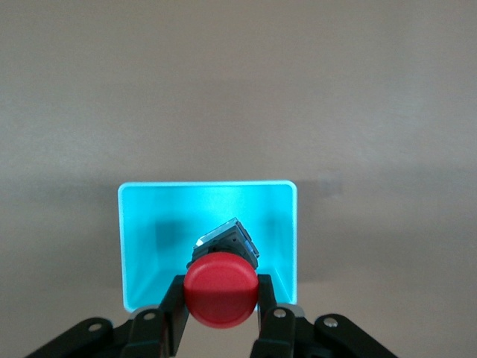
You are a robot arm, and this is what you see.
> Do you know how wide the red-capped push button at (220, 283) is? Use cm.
about 3.7 cm
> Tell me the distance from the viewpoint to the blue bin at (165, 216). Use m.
about 0.305 m
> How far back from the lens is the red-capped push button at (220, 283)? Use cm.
about 14.5 cm
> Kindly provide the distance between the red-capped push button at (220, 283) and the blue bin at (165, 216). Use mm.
about 175 mm
